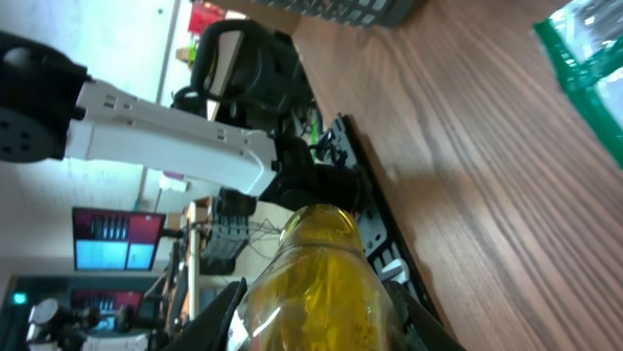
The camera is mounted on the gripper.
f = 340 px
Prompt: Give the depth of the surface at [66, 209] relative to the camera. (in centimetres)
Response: 284.7 centimetres

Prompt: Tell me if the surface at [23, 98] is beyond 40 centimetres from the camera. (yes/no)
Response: no

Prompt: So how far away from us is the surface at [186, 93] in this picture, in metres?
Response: 2.113 metres

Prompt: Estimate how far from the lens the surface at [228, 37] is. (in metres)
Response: 1.996 metres

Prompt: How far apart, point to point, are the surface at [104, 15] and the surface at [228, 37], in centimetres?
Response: 78.1 centimetres

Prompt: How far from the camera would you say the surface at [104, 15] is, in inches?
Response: 80.7 inches

